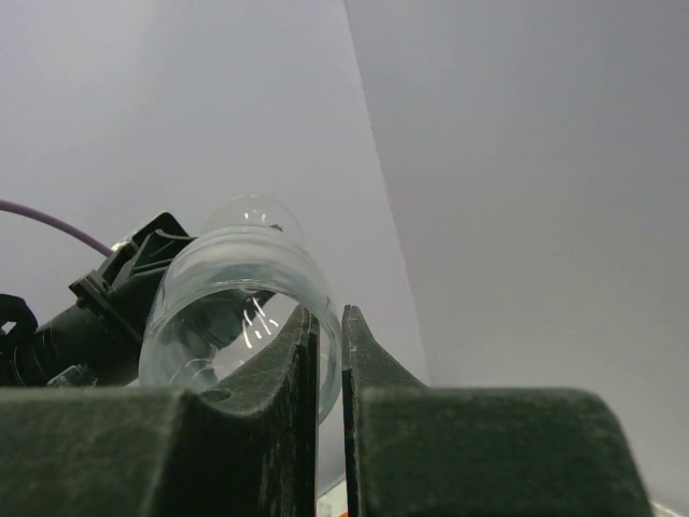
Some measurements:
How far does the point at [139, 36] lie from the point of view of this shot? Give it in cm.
53.6 cm.
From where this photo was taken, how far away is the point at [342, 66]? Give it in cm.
71.5 cm.
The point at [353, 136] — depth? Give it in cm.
73.8 cm.
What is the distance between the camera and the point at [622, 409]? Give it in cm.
56.1 cm.
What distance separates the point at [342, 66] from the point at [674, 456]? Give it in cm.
73.9 cm.
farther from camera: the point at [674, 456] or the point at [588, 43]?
The point at [674, 456].
